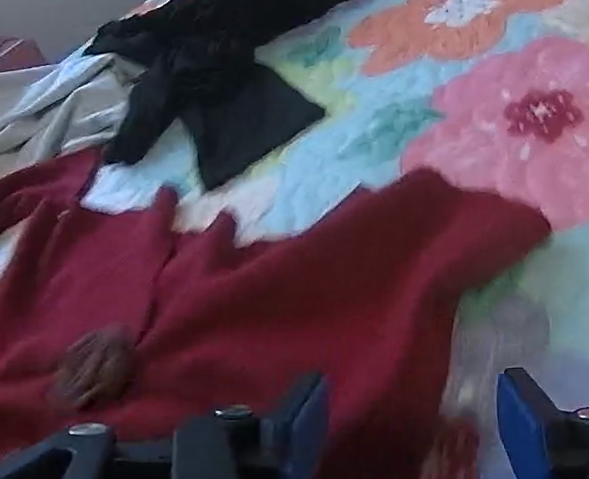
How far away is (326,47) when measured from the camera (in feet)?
1.754

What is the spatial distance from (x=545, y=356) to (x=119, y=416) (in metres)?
0.175

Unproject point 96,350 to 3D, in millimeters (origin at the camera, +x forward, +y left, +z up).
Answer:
(302, 95, -52)

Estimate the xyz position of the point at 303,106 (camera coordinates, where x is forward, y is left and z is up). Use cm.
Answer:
(46.2, -0.5, 9.3)

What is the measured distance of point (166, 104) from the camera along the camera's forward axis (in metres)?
0.535

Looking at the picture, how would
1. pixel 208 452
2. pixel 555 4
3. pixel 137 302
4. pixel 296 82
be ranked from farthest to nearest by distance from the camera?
pixel 296 82 > pixel 555 4 > pixel 137 302 > pixel 208 452

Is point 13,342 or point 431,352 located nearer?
point 431,352

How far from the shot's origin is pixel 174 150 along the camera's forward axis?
0.514m

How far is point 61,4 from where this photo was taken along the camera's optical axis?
3.788 feet

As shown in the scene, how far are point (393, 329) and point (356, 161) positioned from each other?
0.506 ft

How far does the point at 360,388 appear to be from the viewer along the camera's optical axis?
0.765 ft

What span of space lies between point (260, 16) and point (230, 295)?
1.128ft

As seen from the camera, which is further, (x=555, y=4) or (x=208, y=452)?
(x=555, y=4)

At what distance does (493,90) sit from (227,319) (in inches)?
8.17

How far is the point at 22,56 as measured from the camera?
2.930 ft

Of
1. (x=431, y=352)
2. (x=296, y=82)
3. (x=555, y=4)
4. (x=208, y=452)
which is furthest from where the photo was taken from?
(x=296, y=82)

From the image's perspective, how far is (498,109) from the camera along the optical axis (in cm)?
36.0

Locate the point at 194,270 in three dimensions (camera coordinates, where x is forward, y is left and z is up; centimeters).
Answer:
(34.0, 5.2, -1.6)

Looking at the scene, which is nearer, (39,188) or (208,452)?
(208,452)

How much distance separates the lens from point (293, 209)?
0.374 m

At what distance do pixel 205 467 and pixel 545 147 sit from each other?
0.286m

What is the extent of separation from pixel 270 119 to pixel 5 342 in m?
0.237

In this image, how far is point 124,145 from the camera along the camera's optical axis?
0.528 metres
